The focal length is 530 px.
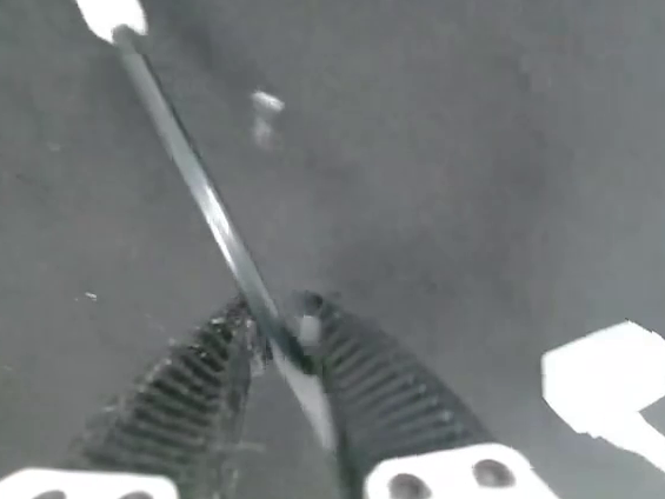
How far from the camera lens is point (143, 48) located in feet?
0.47

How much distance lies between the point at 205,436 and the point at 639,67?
195 millimetres

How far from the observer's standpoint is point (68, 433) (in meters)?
0.18

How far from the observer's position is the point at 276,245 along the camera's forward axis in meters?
0.18

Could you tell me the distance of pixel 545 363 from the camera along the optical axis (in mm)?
242

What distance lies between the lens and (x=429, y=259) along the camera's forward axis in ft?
0.66

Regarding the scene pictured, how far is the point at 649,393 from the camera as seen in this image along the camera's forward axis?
0.888ft

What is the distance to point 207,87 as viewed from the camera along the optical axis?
0.15m

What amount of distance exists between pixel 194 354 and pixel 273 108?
0.09 m

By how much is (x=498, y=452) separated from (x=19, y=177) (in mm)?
139

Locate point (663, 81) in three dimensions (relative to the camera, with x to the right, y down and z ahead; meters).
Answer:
(0.123, -0.062, 0.201)

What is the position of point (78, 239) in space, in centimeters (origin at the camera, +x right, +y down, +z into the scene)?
(-7.6, -0.3, 15.8)

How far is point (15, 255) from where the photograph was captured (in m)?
0.15

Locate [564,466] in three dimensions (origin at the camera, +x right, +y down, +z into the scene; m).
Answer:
(0.117, 0.109, 0.277)

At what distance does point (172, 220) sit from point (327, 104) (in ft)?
0.20

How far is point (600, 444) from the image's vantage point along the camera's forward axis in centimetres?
27.7

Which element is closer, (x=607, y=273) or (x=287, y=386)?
(x=287, y=386)

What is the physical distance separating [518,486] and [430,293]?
0.13 meters

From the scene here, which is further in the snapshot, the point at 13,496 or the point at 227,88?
the point at 227,88

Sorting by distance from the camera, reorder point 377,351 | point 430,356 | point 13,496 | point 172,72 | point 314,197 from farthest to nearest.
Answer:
point 430,356 > point 314,197 > point 172,72 > point 377,351 > point 13,496

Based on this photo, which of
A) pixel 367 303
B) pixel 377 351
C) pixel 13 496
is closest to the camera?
pixel 13 496

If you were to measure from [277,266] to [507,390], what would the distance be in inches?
4.98

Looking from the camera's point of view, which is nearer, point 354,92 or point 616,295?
point 354,92
